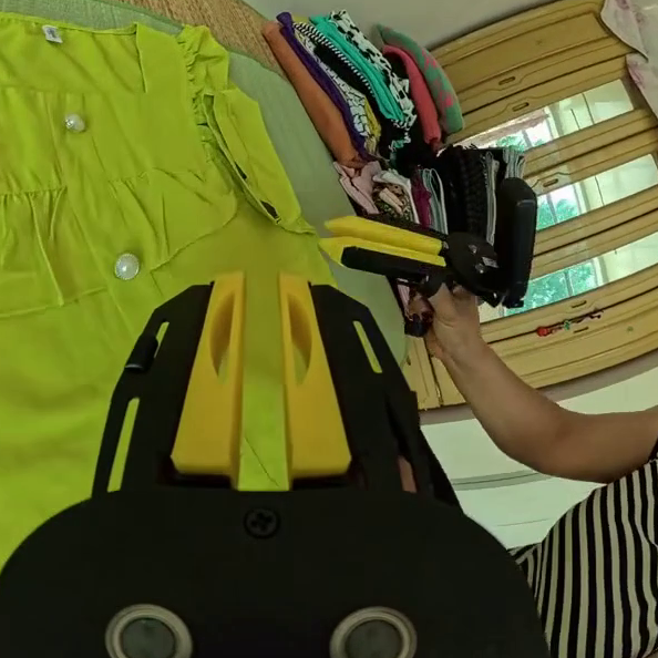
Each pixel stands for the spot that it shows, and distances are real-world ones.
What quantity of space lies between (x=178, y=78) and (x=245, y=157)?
7.90 inches

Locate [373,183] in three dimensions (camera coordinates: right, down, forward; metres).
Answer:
(0.205, -0.592, 1.208)

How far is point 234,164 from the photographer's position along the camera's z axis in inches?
18.56

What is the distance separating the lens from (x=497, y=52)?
176.5 cm

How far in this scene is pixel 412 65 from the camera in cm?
143.3

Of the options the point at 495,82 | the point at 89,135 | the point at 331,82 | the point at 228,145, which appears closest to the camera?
the point at 89,135

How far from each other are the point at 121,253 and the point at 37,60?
0.310 m

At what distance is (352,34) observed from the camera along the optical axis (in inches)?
32.76

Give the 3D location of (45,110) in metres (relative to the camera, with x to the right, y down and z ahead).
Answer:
(-0.325, -0.256, 0.201)

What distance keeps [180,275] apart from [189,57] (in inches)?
17.91

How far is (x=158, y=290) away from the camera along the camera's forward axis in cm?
33.0

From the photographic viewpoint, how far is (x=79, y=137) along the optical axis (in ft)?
0.804

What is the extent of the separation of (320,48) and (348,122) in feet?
1.051

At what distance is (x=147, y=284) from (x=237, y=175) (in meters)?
0.274

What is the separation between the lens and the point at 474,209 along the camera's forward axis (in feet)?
5.696

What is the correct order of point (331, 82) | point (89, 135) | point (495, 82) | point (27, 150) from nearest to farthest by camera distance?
1. point (27, 150)
2. point (89, 135)
3. point (331, 82)
4. point (495, 82)

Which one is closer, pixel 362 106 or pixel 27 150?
pixel 27 150

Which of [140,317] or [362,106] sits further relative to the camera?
[362,106]

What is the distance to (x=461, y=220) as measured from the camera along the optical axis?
5.785 ft

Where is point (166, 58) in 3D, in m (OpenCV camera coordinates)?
(-0.272, -0.491, 0.371)

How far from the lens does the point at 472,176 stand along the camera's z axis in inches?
66.62

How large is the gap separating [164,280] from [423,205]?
1079 millimetres

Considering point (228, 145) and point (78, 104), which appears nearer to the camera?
point (78, 104)
